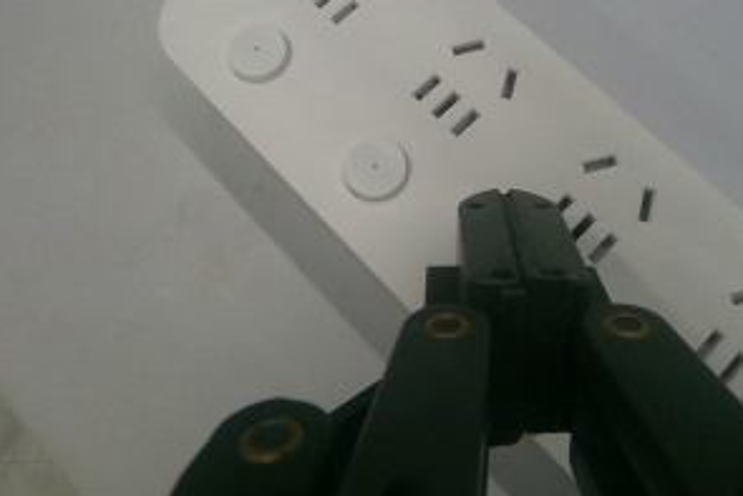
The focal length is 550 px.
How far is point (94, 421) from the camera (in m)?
0.142
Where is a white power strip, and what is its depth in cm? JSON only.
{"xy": [384, 81], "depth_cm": 12.9}
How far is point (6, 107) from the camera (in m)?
0.165
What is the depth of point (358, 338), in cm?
14.6
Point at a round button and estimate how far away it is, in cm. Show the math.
Location: (376, 162)
Opposite edges: (343, 169), (409, 169)
Span in pixels = 409 − 343 = 66 px
True span ≈ 1.5 cm
Distance from the camera = focal length × true span / span in pixels = 550 × 1.5 / 66 = 12.5 cm
